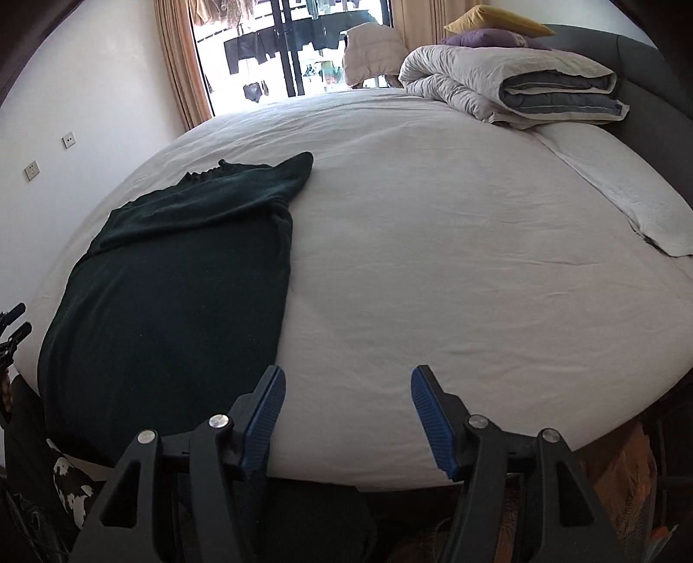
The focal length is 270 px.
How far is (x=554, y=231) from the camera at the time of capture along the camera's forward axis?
25.7 cm

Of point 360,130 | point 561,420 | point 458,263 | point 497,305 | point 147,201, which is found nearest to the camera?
point 561,420

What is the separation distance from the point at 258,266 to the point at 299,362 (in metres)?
0.10

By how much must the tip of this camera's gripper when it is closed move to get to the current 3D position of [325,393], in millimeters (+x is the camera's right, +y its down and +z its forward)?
(-16, 26, 39)

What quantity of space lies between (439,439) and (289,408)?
11.7cm

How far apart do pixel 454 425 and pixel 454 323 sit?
13.2 centimetres

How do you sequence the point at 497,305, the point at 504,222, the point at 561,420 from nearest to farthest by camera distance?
the point at 561,420, the point at 497,305, the point at 504,222

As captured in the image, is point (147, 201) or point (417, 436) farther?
point (147, 201)

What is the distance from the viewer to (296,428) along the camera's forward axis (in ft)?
0.51

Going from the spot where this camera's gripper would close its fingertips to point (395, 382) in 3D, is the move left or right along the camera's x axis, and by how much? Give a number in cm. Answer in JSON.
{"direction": "right", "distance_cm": 3.0}

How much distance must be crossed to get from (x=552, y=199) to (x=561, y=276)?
0.20m

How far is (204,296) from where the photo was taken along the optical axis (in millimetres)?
214

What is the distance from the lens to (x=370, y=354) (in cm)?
18.3

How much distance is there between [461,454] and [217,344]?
0.18m

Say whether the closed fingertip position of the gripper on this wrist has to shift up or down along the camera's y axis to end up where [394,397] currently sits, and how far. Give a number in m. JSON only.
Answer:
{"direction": "down", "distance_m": 0.027}

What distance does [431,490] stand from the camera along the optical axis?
0.14 metres

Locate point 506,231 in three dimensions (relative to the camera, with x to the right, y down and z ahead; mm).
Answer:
(181, -78, 258)

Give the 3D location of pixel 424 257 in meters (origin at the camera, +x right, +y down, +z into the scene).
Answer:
(0.071, -0.039, 0.239)

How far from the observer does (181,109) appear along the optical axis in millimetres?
1684

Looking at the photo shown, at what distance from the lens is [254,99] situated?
108.89 inches

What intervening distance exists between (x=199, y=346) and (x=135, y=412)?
0.271 ft

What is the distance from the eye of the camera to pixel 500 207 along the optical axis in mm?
290

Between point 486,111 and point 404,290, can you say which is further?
point 486,111

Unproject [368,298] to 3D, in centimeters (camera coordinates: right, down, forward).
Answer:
(1.7, -0.1, 21.4)

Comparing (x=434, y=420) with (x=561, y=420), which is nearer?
(x=434, y=420)

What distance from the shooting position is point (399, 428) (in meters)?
0.15

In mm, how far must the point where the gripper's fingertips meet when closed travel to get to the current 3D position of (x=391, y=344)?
65
